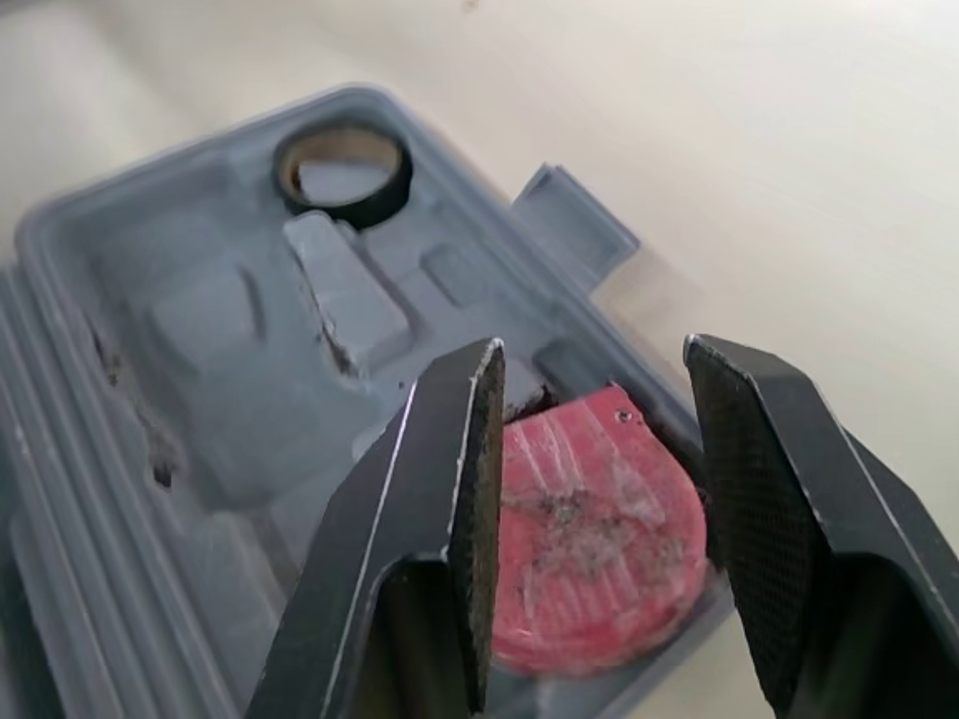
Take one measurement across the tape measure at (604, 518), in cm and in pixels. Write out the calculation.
True span ≈ 6.5 cm
Edges: (596, 671), (612, 386)
Span in pixels = sqrt((612 - 596)^2 + (671 - 386)^2) = 285 px
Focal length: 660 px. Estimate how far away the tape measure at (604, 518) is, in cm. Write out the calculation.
Depth = focal length * true span / span in pixels = 660 * 6.5 / 285 = 15.1 cm
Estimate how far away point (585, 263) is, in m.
0.190
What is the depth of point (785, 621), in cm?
6.4
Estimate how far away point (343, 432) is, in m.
0.164
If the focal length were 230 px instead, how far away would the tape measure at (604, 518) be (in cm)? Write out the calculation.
Depth = focal length * true span / span in pixels = 230 * 6.5 / 285 = 5.2 cm
